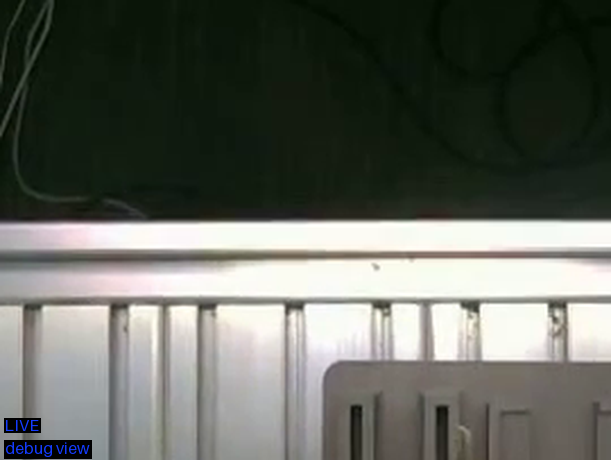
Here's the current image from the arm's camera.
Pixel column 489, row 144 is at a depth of 125 cm.
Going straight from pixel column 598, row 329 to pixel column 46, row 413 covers 25 cm.
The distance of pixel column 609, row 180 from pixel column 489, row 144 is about 17 cm.
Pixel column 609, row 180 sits 123 cm from the camera.
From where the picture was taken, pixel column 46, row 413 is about 42 cm away.
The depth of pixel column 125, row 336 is 42 cm.
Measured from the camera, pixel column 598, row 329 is 39 cm away.
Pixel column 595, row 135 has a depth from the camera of 124 cm.
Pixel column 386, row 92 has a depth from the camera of 128 cm.
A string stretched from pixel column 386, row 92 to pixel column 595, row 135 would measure 30 cm.
